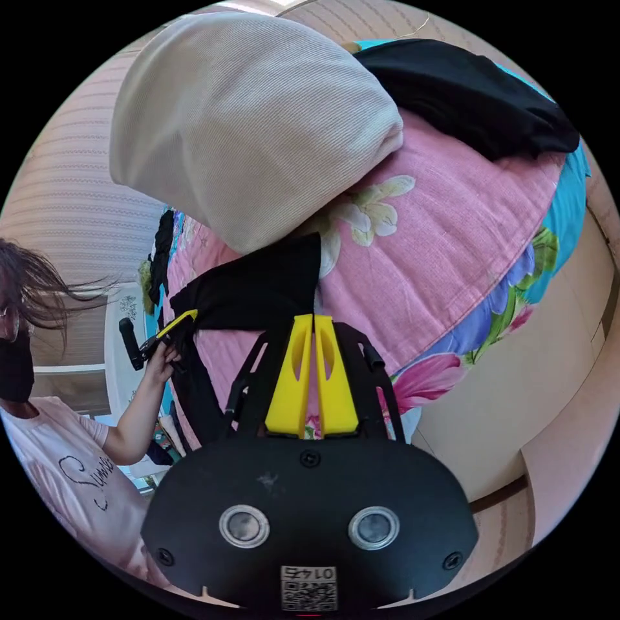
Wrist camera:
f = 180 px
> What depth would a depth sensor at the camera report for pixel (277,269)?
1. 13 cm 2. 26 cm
2
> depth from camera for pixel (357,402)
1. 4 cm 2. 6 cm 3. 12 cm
2
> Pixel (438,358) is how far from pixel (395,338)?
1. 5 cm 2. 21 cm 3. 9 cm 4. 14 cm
1
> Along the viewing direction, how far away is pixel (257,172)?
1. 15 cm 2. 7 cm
1
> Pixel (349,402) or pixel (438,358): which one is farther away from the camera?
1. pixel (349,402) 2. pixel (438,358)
2
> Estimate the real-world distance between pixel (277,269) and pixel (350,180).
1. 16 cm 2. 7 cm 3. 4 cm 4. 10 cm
1
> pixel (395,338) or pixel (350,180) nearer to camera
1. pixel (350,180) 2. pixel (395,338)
1
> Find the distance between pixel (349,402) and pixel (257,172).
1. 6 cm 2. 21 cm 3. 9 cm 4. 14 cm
2
